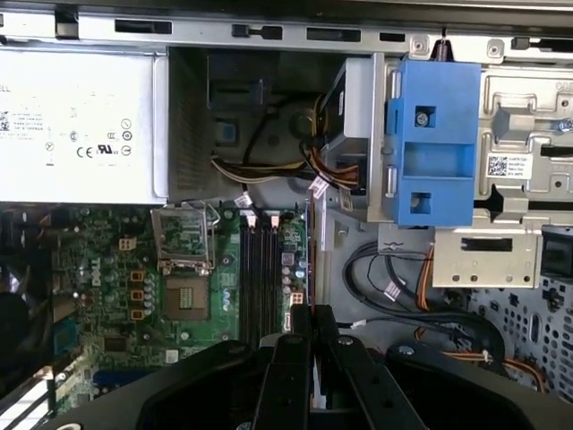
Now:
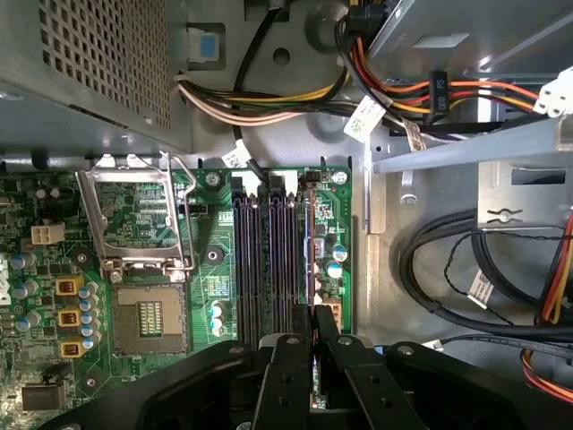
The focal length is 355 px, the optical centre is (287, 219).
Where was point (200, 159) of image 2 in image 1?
[220, 201]
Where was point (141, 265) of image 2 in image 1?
[183, 265]
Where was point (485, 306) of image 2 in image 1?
[394, 300]
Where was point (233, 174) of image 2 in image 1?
[241, 212]
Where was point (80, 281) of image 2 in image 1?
[144, 273]
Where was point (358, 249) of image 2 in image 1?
[316, 260]
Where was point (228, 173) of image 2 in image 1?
[238, 211]
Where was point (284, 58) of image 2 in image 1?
[275, 141]
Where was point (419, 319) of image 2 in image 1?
[354, 306]
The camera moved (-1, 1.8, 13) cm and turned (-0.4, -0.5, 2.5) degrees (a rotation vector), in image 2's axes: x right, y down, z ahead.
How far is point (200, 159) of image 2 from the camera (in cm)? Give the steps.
Same point in image 1: (220, 201)
Lens distortion: small
Without the rotation = (220, 201) rotated by (0.4, 0.5, -2.5) degrees = (222, 201)
Parallax in y = 201 − 159 = 42 px
Pixels from centre = 201 − 219 = -18 px
Depth = (focal length × move down − pixels from centre × move ahead) / parallax = (355 × 1.8 − (-18) × 13) / 42 = (639 − (-234)) / 42 = 873 / 42 = 20.8 cm
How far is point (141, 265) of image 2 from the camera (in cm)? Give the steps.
Same point in image 1: (183, 265)
Lens distortion: small
Without the rotation = (183, 265) rotated by (0.4, 0.5, -2.5) degrees = (188, 267)
Parallax in x = 188 − 141 = 47 px
Pixels from centre = 188 − 287 = -99 px
Depth = (focal length × move right − pixels from centre × move ahead) / parallax = (355 × (-1) − (-99) × 13) / 47 = (-355 − (-1287)) / 47 = 932 / 47 = 19.8 cm
